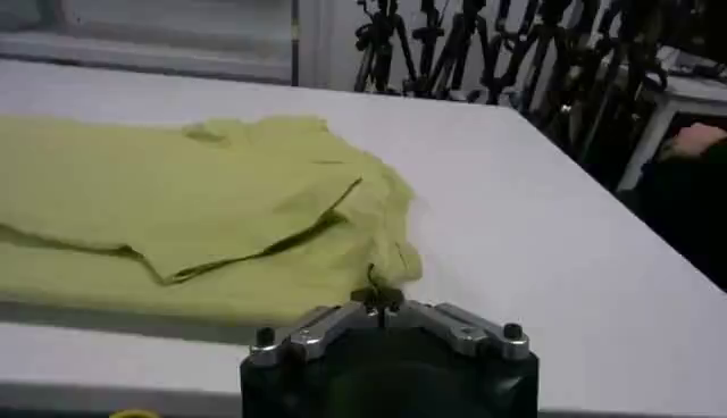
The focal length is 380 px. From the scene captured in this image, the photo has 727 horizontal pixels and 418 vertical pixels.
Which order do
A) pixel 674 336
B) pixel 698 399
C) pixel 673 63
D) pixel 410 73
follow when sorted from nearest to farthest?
pixel 698 399 → pixel 674 336 → pixel 410 73 → pixel 673 63

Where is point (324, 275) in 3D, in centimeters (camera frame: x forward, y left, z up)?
(25.5, 3.0, -4.0)

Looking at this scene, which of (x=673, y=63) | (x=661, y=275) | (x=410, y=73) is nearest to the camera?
(x=661, y=275)

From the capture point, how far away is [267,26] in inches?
53.88

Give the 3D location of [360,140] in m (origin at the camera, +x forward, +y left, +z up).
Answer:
(0.504, 0.010, 0.101)

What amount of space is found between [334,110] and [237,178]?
0.283 metres

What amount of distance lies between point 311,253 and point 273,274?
0.108 ft

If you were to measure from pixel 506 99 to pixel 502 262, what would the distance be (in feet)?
4.264

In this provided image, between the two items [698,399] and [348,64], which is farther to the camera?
[348,64]

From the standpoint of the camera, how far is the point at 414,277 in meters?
0.279

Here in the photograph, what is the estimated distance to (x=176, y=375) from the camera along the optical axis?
0.196 m

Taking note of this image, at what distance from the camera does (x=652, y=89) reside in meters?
1.095

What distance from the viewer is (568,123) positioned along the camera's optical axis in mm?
1185

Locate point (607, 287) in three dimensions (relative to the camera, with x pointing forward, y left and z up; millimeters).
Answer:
(292, -187, -56)

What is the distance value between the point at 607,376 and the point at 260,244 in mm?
239

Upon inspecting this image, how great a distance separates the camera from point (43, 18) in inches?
50.77

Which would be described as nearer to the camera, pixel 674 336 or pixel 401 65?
pixel 674 336

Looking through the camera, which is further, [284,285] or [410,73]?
[410,73]

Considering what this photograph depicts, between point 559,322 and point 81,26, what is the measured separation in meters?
1.694

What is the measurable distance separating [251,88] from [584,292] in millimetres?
590

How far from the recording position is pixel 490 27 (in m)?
1.370

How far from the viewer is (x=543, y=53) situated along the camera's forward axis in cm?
120.8

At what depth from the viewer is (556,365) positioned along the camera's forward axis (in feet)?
0.738
